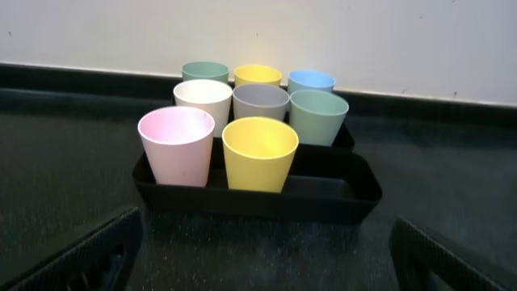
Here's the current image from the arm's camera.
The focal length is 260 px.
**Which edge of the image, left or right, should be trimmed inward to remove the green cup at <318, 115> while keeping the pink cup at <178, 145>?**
right

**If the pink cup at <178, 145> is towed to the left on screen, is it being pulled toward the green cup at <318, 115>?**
no

